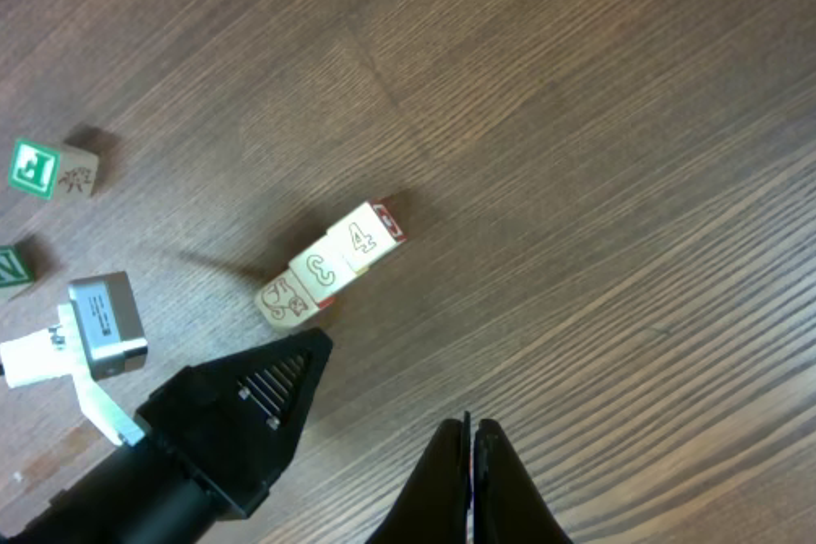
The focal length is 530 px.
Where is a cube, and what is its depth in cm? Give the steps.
Pixel: (51, 169)
Edge pixels: (47, 199), (58, 146)
Apparent size = sqrt((58 - 47)^2 + (199 - 146)^2) = 54 px
True size: about 3.2 cm
Distance from the camera = focal length * true size / apparent size = 530 * 3.2 / 54 = 31.4 cm
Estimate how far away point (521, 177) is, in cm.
31.5
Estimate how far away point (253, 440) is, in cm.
24.4
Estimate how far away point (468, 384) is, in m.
0.332
